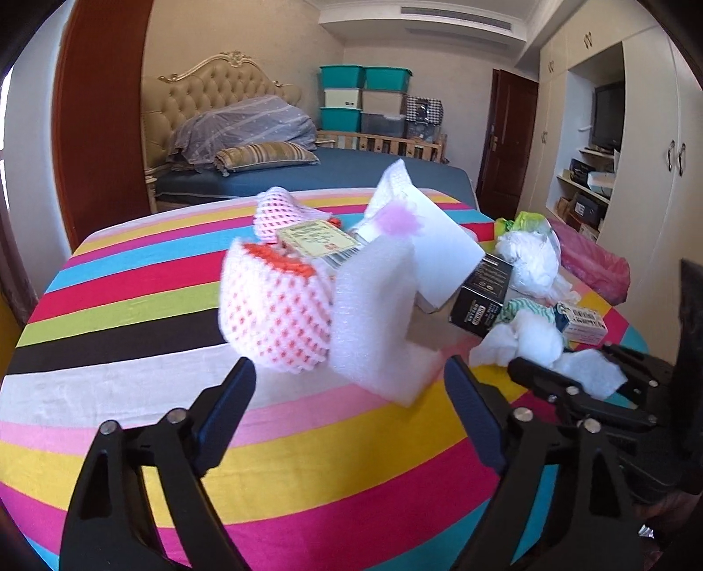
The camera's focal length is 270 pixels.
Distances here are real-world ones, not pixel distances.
line length the spot at pixel (511, 181) to the spot at pixel (495, 297) = 4.03 meters
the spot at pixel (511, 181) camera distance = 3.19 meters
depth reading for the spot at pixel (278, 98) = 1.81 meters
depth to the spot at pixel (545, 366) = 0.13 meters
distance from camera to the spot at pixel (205, 93) = 1.48 meters
spatial distance the spot at pixel (433, 113) to the spot at pixel (205, 93) = 2.52 meters
